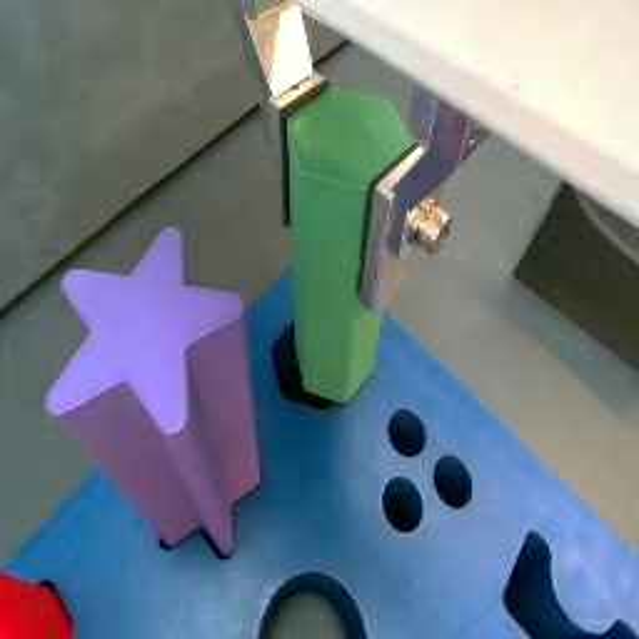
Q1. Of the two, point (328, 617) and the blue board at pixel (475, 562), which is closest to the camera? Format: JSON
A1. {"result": "blue board at pixel (475, 562)"}

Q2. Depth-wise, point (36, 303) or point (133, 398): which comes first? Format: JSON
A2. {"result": "point (133, 398)"}

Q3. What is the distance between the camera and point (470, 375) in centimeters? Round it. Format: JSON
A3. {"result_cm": 27}

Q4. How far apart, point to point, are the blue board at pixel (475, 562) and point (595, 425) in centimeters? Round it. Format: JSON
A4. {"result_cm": 15}

